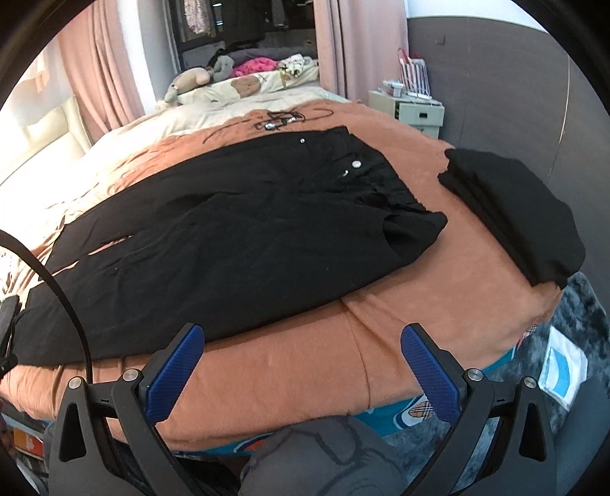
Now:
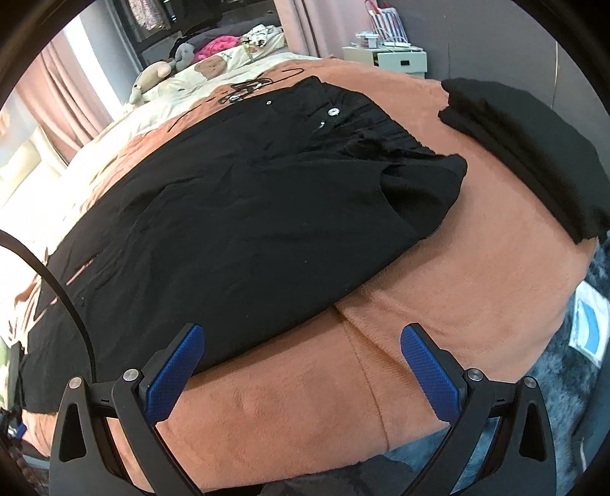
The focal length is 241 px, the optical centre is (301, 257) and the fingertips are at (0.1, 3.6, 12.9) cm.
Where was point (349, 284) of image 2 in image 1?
[351, 287]
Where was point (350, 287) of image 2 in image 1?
[352, 288]
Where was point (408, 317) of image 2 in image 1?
[389, 313]
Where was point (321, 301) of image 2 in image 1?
[331, 295]
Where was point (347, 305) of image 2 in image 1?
[350, 300]
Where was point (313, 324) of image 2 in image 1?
[323, 308]
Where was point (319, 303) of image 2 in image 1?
[329, 296]
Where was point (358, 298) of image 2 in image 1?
[357, 297]
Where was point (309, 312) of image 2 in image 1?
[321, 301]
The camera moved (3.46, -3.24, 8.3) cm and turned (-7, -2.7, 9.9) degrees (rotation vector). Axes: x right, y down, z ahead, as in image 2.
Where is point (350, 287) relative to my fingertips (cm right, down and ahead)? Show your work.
Match in image 1: (352, 288)
Lens distortion: small
Without the rotation = (352, 288) rotated by (7, 2.7, -9.9) degrees = (366, 248)
Shift in y = 248 - 287 = -39 px
Pixels from centre = 248 - 257 = -9 px
Depth = (focal length * move down - pixels from centre * move ahead) / shift = (241 * (-3.24) - (-9) * 8.3) / (-39) = (-780.84 - (-74.7)) / (-39) = -706.14 / (-39) = 18.1 cm
Right of the camera = (x - centre x) * depth / focal length = (350 - 301) * 18.1 / 241 = 3.7 cm
Down from the camera = (y - centre y) * depth / focal length = (287 - 257) * 18.1 / 241 = 2.3 cm
From the fingertips = (right, down, depth) - fingertips = (3.7, 2.3, 18.1) - (0.1, 3.6, 12.9) = (3.6, -1.3, 5.2) cm
Is that point where the fingertips would close? no
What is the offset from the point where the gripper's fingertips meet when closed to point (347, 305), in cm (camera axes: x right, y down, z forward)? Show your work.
Match in image 1: (350, 300)
Lens distortion: small
Without the rotation = (350, 300) rotated by (7, 2.7, -9.9) degrees = (365, 261)
Shift in y = 261 - 305 = -44 px
Pixels from centre = 261 - 257 = 4 px
Depth = (focal length * move down - pixels from centre * move ahead) / shift = (241 * (-3.24) - 4 * 8.3) / (-44) = (-780.84 - 33.2) / (-44) = -814.04 / (-44) = 18.5 cm
Right of the camera ≈ 3.7 cm
Down from the camera ≈ 3.8 cm
From the fingertips = (right, down, depth) - fingertips = (3.7, 3.8, 18.5) - (0.1, 3.6, 12.9) = (3.6, 0.2, 5.6) cm
Is that point where the fingertips would close? no
